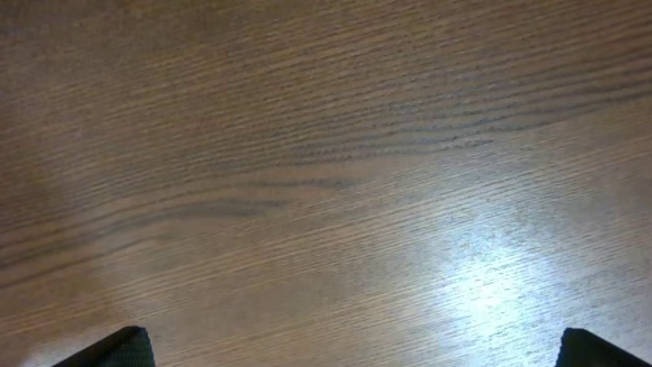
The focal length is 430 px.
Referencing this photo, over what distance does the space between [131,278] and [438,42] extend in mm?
201

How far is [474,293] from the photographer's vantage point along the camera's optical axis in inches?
9.73

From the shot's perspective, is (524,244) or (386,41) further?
(524,244)

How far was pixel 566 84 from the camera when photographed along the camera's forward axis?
213 millimetres

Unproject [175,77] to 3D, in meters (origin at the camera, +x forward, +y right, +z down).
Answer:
(0.203, -0.070, -0.049)

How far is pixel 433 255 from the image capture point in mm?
238

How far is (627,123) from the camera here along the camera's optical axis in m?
0.220

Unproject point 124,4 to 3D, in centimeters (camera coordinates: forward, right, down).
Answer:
(19.3, -8.9, -7.9)

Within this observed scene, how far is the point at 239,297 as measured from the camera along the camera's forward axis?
0.784 ft

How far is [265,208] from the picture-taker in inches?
8.83

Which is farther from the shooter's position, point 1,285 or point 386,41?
point 1,285

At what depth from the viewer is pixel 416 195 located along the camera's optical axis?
0.743 feet

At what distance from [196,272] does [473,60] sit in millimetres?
182

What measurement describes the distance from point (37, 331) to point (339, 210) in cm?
17.9

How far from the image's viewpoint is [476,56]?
207 millimetres

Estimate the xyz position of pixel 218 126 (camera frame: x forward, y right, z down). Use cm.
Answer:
(21.1, -5.2, -2.8)

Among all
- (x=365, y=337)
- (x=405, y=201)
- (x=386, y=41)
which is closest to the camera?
(x=386, y=41)

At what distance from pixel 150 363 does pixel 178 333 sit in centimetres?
16.0

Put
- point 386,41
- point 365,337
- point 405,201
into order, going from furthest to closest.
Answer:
point 365,337 → point 405,201 → point 386,41

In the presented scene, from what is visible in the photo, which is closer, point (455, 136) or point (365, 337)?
point (455, 136)

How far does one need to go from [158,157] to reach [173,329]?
0.100m

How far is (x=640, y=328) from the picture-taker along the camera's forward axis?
262 mm

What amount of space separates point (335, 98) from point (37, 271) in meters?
0.180
